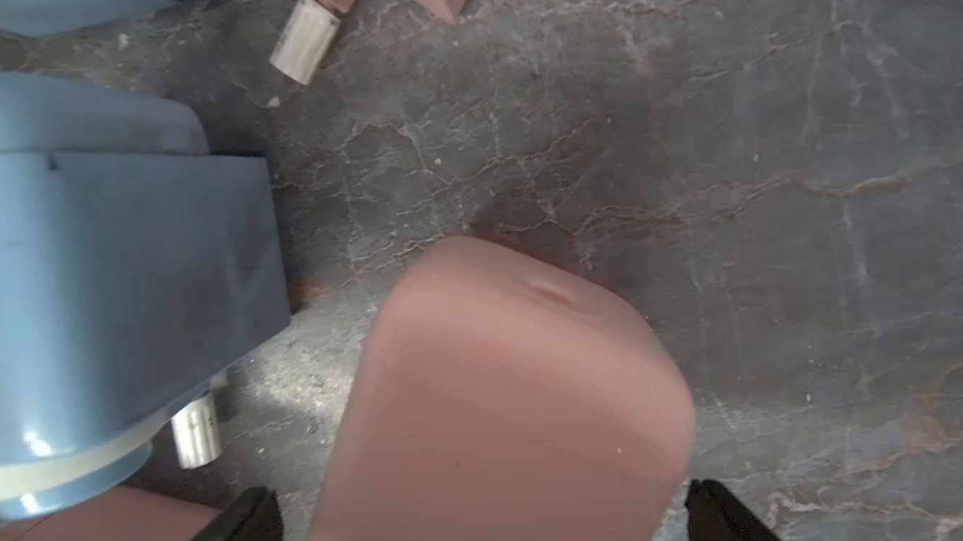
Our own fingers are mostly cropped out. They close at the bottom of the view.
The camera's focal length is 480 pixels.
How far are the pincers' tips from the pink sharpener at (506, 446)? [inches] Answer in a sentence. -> It measures 1.1 inches.
